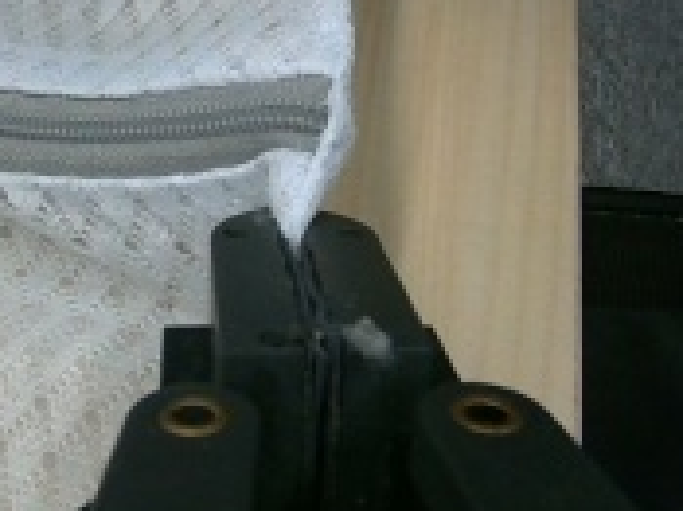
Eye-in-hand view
Query: For this image, determine the depth of the spot at pixel <602, 72>. Answer in cm.
Result: Looks like 122.5 cm.
Query: Checking: how far is the spot at pixel <357, 399> from my camera right now (cm)?
Result: I'd say 7.9 cm.
Query: How far apart, point to point, are the spot at pixel <563, 5> and the spot at pixel <357, 399> (cm)?
Result: Around 12.0 cm.
Query: For this image, determine the depth of the spot at pixel <544, 40>. Answer in cm.
Result: It's about 16.7 cm away.
